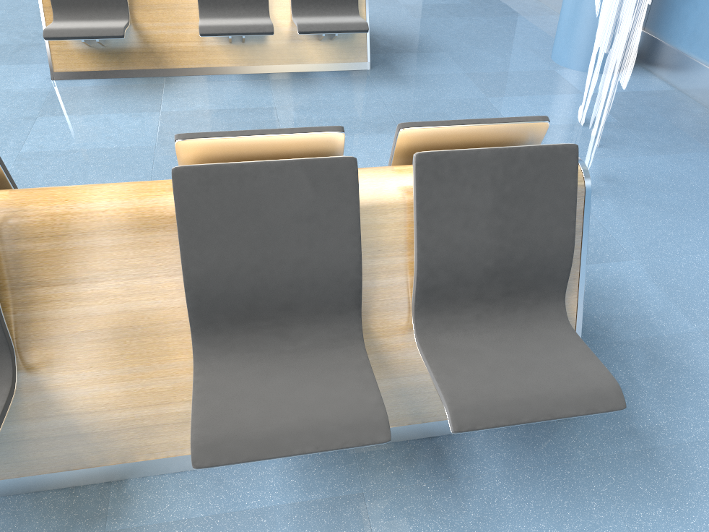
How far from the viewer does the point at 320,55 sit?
4.78 meters

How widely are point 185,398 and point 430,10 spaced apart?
213 inches

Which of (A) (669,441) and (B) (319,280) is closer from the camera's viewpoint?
(B) (319,280)

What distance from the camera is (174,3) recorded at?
14.8 ft

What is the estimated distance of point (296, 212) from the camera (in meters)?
1.74

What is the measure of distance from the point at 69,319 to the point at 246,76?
3271 millimetres

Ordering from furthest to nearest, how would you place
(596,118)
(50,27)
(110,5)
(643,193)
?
(110,5) → (50,27) → (643,193) → (596,118)

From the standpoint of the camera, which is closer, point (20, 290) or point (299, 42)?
point (20, 290)

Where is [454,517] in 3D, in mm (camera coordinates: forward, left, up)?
(1861, -291, -733)

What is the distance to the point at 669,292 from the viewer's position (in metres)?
2.76

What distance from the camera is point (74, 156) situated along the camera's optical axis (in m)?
3.60

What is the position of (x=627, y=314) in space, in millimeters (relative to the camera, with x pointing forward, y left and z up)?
(2629, -1126, -198)

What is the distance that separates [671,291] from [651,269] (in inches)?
6.4

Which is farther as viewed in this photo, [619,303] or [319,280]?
[619,303]

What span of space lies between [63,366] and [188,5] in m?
3.46

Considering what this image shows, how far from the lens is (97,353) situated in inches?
71.4

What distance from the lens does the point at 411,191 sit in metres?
1.86

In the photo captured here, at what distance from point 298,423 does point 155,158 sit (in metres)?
2.43

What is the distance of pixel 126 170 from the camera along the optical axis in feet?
11.4

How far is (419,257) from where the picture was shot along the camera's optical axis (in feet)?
6.03

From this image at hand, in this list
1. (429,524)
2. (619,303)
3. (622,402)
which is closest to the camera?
(622,402)

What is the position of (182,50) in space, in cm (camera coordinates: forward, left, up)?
(460, 123, 154)

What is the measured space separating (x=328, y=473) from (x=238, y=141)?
1.04m
